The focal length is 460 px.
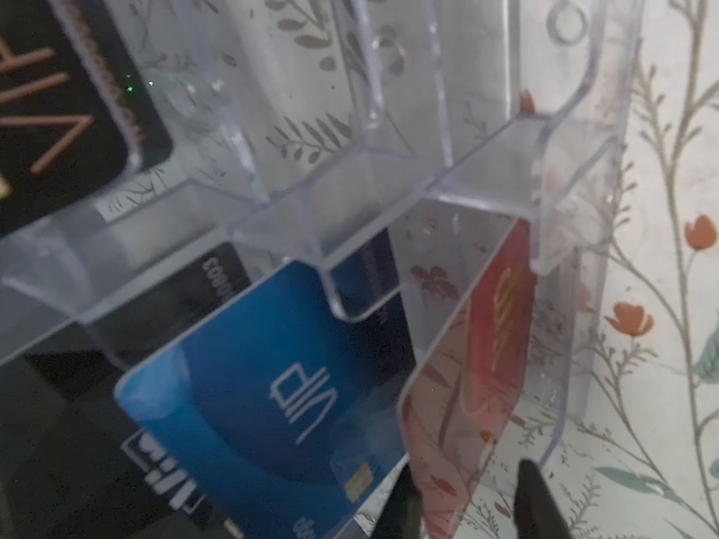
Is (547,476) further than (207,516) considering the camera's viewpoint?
Yes

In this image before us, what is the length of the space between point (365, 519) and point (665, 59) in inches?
16.05

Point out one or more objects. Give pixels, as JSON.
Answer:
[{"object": "blue VIP card", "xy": [276, 397]}, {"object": "red card", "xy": [482, 367]}]

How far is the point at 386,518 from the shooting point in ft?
0.272

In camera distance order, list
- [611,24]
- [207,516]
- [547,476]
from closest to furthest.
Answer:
[611,24] → [207,516] → [547,476]

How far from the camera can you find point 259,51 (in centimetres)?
13.3

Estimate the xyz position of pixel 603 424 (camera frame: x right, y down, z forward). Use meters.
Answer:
(0.078, 0.047, 0.139)

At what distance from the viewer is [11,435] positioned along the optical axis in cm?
8.9

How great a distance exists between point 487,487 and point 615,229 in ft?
0.553

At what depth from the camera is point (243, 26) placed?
13.1 cm

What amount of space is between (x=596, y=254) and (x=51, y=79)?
0.103 meters

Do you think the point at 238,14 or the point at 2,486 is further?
the point at 238,14

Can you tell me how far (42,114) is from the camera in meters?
0.075

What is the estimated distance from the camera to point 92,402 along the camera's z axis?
0.304 ft

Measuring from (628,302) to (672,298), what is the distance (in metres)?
0.011

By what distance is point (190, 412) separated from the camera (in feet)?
0.285

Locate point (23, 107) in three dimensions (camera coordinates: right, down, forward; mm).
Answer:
(-45, -21, 74)

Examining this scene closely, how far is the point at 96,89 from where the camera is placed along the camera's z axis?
77mm
